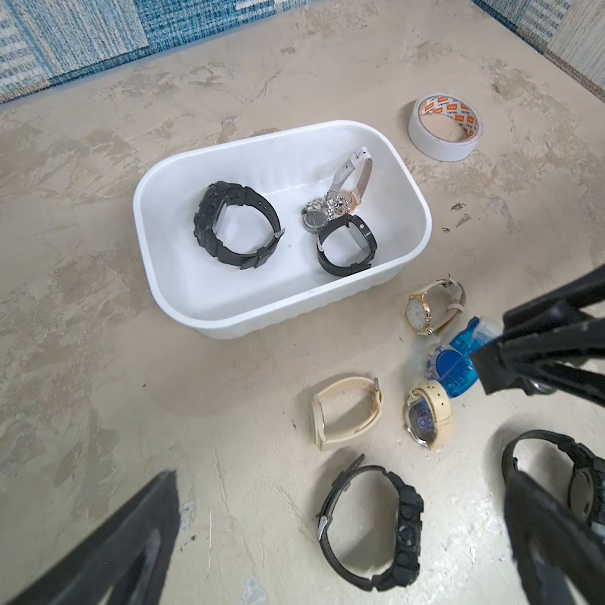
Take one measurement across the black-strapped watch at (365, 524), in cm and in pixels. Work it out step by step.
Physical size ≈ 7.3 cm
Edge pixels: (325, 500), (418, 555)
Size in pixels = √((418 − 325)² + (555 − 500)²) = 108 px
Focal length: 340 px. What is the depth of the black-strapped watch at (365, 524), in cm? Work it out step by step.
Depth = focal length × physical size ÷ size in pixels = 340 × 7.3 ÷ 108 = 23.0 cm
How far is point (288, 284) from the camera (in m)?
0.33
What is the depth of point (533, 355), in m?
0.14
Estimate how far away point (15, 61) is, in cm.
39.3
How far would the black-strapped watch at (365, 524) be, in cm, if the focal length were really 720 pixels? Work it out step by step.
Depth = focal length × physical size ÷ size in pixels = 720 × 7.3 ÷ 108 = 48.7 cm
